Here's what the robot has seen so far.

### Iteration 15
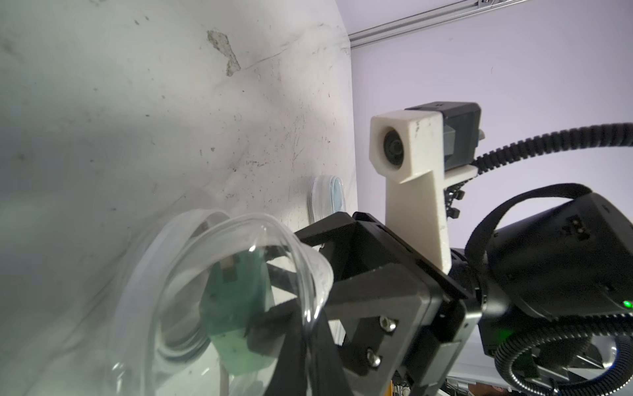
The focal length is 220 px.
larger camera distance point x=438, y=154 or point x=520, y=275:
point x=520, y=275

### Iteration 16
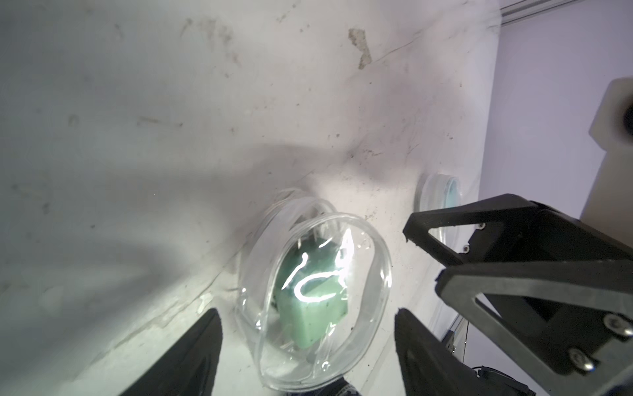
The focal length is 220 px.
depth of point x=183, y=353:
67 mm
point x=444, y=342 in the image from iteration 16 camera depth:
491 mm
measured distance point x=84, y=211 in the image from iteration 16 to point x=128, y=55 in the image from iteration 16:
58 mm
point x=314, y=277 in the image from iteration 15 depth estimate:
89 mm
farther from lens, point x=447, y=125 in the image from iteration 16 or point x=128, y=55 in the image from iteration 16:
point x=447, y=125 in the image from iteration 16
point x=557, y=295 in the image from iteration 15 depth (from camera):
124 mm
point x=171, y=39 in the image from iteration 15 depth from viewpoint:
128 mm
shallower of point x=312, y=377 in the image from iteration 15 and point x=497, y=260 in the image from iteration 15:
point x=312, y=377 in the image from iteration 15
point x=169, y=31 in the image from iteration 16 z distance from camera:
94 mm
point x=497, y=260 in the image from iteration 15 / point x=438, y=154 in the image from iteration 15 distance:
95 mm
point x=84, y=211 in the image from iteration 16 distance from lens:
83 mm
